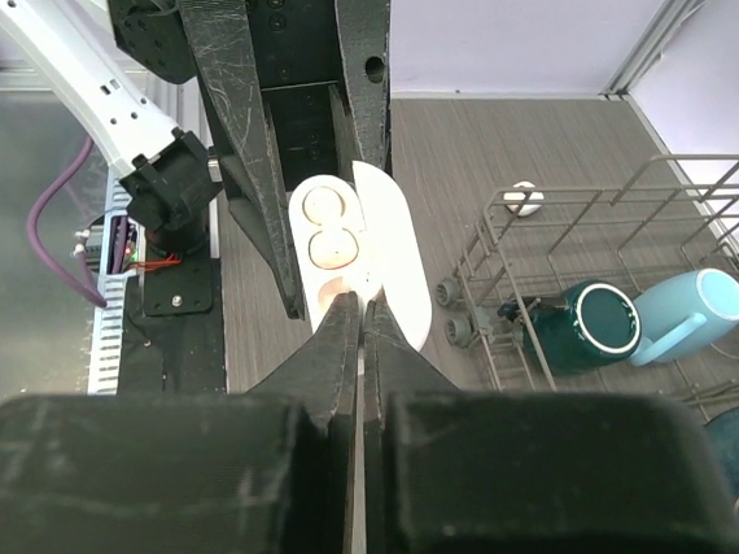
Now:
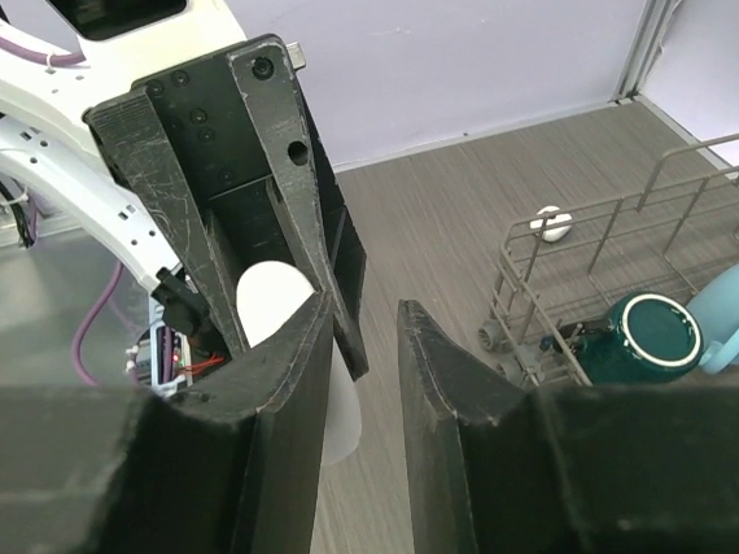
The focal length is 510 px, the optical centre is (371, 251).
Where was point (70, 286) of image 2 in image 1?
[20, 152]
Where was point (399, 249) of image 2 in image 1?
hidden
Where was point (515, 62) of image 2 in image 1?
[524, 32]
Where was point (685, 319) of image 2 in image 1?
[631, 313]
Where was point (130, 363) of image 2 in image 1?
[79, 247]
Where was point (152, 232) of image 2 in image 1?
[134, 115]
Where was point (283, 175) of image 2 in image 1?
[355, 88]
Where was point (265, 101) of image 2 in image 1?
[355, 5]
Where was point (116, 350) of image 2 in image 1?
[65, 231]
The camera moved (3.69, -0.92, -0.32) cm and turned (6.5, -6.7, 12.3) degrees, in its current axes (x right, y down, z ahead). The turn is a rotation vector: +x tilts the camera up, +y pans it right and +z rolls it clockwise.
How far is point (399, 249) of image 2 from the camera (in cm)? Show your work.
Same point in image 1: hidden, so can't triangulate
Depth by eye ≈ 67.6 cm
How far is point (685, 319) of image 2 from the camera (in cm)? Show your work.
Same point in image 1: (631, 313)
Lens distortion: small
With the camera's turn undone = (631, 313) rotated by (-6.5, 6.7, -12.3) degrees = (730, 310)
Shift in x = 730 - 685 = 45 px
Pixels from centre = 730 - 371 = 359 px
Depth = (focal length × move right - pixels from centre × move ahead) / shift = (510 × 3.69 - 359 × (-0.32)) / 45 = (1881.9 - (-114.88)) / 45 = 1996.78 / 45 = 44.4 cm
